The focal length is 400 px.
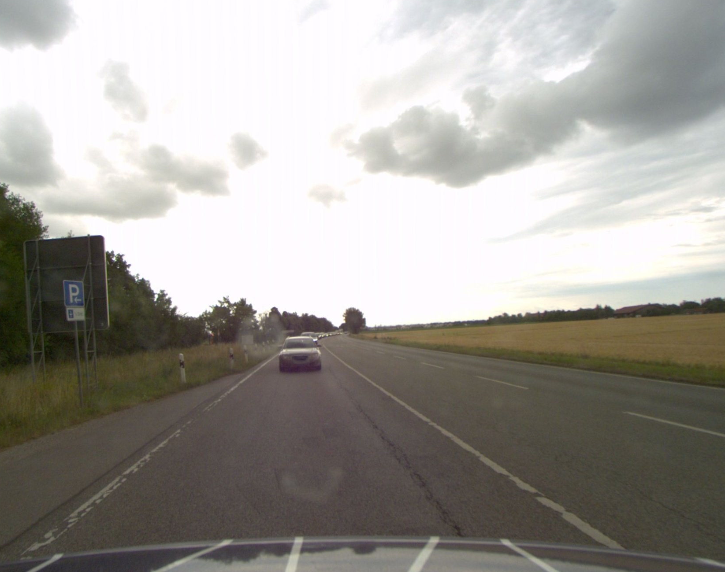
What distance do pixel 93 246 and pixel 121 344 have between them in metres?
18.9

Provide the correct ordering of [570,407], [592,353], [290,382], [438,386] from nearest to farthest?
[570,407] → [438,386] → [290,382] → [592,353]

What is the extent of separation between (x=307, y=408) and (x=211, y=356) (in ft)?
64.8

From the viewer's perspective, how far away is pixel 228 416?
25.3 feet

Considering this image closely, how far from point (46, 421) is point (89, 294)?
5.13m

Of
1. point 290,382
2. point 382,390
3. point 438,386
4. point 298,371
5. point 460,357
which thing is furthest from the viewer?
point 460,357

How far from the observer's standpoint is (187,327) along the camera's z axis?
138 ft

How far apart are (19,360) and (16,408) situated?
49.2 feet

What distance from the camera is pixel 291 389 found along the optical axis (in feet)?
37.8

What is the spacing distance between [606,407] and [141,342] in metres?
31.0

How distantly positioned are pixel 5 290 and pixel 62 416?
11455 mm

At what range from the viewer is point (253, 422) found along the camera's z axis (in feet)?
23.5

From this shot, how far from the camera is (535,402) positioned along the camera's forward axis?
30.5 feet

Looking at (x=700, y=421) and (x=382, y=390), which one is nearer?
(x=700, y=421)

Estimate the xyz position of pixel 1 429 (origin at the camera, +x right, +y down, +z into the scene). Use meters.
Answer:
(-7.09, 2.77, 6.57)

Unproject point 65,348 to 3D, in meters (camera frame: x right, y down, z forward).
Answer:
(-17.61, 3.59, 20.97)

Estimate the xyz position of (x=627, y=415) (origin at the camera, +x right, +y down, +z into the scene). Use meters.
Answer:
(4.73, 2.41, 7.95)

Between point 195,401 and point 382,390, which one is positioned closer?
point 195,401

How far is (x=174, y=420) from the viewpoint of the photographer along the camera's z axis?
7456 millimetres

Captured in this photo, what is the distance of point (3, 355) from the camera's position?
16.8 metres

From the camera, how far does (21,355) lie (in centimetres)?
1681

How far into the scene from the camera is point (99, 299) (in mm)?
11231

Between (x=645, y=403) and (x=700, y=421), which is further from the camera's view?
(x=645, y=403)
